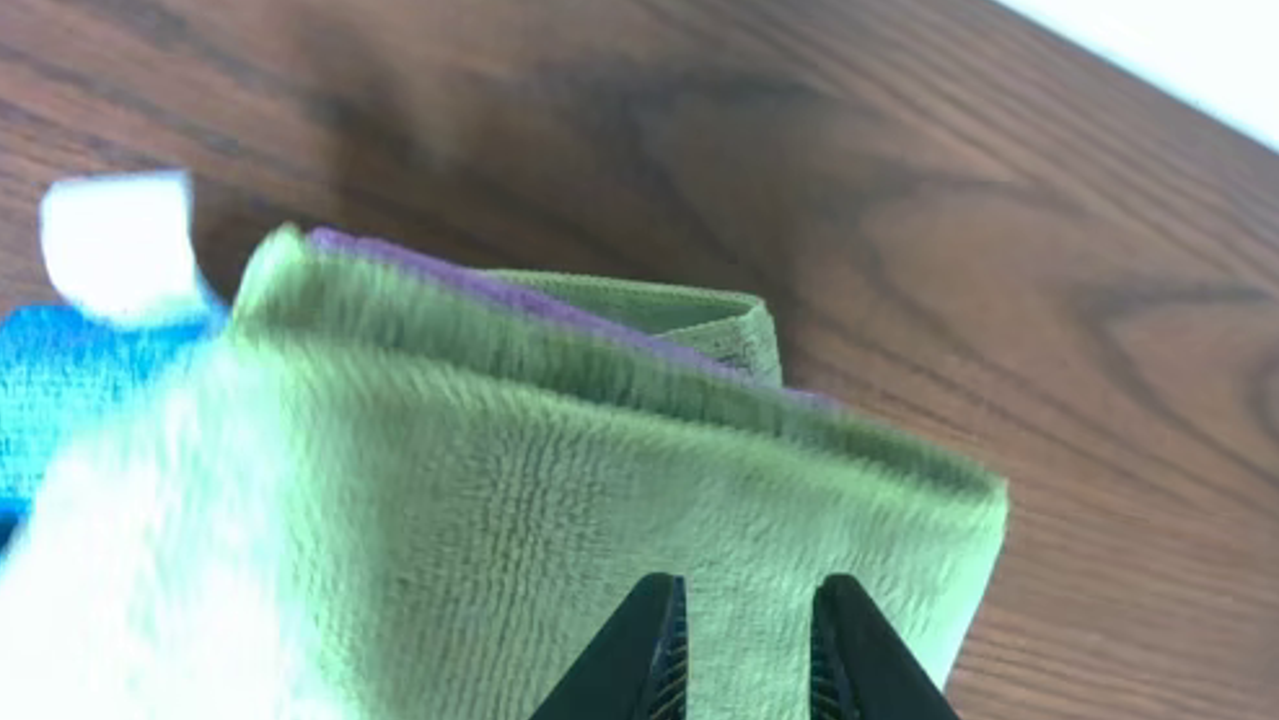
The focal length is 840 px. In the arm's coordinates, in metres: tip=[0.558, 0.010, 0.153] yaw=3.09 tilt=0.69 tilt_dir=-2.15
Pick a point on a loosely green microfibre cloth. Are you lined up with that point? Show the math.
Loosely green microfibre cloth: pixel (330, 558)
Spot straight below the gripper: (638, 562)
Error right in the image ≈ -0.044 m
Error up in the image ≈ 0.002 m
Image right, in the arm's axes = (cos(yaw), sin(yaw)) = (cos(3.09), sin(3.09)) = (-0.999, 0.052)
Image up, in the arm's axes = (-sin(yaw), cos(yaw)) = (-0.052, -0.999)
Move = error right × image right + error up × image up = -0.044 × (-0.999, 0.052) + 0.002 × (-0.052, -0.999) = (0.044, -0.004) m
Goal = tip + move = (0.558, 0.010) + (0.044, -0.004) = (0.602, 0.006) m
Length of the move = √(0.044² + (-0.004)²) = 0.044 m
Lined up (within 0.02 m)? 0.044 ≥ 0.02, so no
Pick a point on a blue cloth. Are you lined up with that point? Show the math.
Blue cloth: pixel (47, 376)
Spot straight below the gripper: (638, 562)
Error right in the image ≈ -0.090 m
Error up in the image ≈ 0.027 m
Image right, in the arm's axes = (cos(yaw), sin(yaw)) = (cos(3.09), sin(3.09)) = (-0.999, 0.052)
Image up, in the arm's axes = (-sin(yaw), cos(yaw)) = (-0.052, -0.999)
Move = error right × image right + error up × image up = -0.090 × (-0.999, 0.052) + 0.027 × (-0.052, -0.999) = (0.089, -0.032) m
Goal = tip + move = (0.558, 0.010) + (0.089, -0.032) = (0.647, -0.022) m
Length of the move = √(0.089² + (-0.032)²) = 0.095 m
Lined up (within 0.02 m)? 0.095 ≥ 0.02, so no
